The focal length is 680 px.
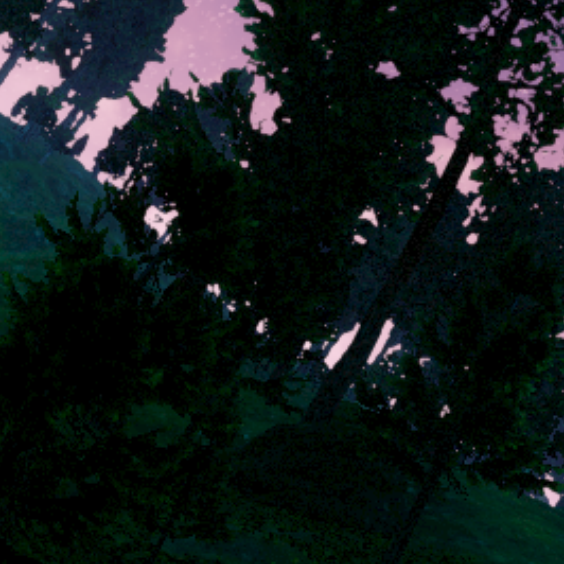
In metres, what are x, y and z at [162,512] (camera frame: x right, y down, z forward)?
(-5.66, 10.29, 31.73)

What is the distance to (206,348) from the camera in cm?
1185

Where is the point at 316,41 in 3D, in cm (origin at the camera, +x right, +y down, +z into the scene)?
(272, -2058, 5617)

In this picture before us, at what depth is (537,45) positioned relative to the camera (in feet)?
127

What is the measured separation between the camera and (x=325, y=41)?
55971 mm

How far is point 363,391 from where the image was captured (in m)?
30.6

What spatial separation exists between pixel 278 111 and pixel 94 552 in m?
32.3

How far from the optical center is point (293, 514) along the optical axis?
125 ft

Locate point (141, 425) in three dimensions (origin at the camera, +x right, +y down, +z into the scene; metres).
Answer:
(-9.54, 9.18, 45.10)

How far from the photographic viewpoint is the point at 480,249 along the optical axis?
68522 millimetres

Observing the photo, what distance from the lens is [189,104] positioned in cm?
4923

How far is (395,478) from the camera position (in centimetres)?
4018

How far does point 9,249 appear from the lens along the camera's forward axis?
7521 cm
